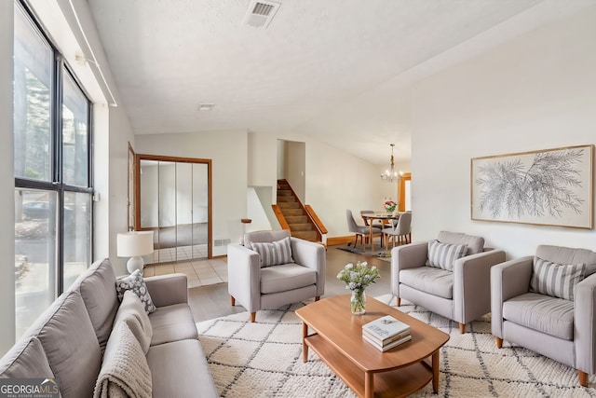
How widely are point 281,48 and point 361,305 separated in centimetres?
238

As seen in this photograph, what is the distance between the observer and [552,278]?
8.11 ft

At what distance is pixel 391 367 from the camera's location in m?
1.62

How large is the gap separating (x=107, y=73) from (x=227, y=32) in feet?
3.63

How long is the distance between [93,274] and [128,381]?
93cm

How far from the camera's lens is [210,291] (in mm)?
4008

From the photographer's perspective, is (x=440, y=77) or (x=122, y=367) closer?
(x=122, y=367)

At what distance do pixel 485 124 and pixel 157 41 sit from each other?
3.58m

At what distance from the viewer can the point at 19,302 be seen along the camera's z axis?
145cm

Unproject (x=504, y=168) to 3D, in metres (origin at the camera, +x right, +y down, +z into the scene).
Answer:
(2.34, -0.35, 3.30)

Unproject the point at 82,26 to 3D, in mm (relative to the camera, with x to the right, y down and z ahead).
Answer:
(-1258, -1005, 1698)

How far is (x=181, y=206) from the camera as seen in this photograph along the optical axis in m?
5.83

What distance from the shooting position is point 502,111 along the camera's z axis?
3.32 metres

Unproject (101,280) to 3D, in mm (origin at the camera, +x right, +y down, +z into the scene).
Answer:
(-1201, 496, 1782)

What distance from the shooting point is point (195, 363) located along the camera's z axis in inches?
62.4

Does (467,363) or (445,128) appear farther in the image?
(445,128)

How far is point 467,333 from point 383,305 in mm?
996

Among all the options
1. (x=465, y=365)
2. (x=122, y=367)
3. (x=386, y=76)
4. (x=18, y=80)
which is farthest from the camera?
(x=386, y=76)

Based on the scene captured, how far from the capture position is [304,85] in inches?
152

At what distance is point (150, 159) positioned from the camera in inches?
215

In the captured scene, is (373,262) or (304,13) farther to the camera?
(373,262)

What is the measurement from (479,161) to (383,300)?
81.4 inches

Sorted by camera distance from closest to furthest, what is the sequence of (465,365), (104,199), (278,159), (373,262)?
(465,365) → (104,199) → (373,262) → (278,159)
